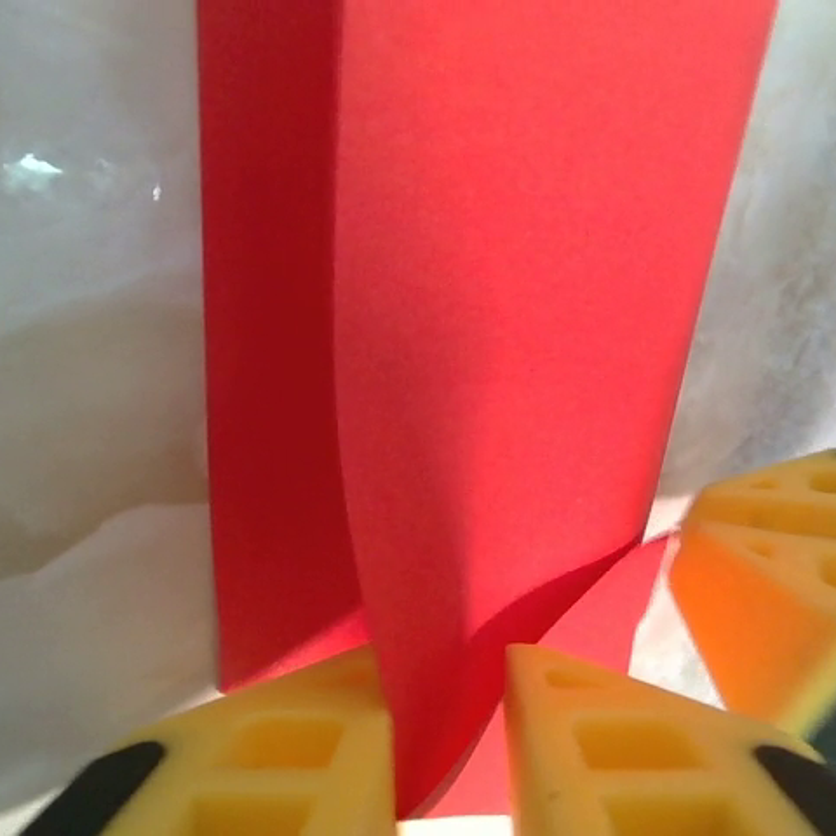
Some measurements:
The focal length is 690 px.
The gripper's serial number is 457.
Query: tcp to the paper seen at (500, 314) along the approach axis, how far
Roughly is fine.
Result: 11 mm
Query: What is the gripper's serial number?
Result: 457
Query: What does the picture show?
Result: A close view of folded red paper on a whitish surface, with yellow gripper fingers at the bottom edge.
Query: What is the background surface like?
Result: Whitish, uneven and partly shiny
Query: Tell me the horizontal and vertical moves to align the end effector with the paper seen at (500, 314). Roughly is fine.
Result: right by 5 mm and up by 47 mm
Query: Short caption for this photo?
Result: Folded red paper by yellow gripper fingers
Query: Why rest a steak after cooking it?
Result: Resting helps the meat keep more of its juices when it is cut.
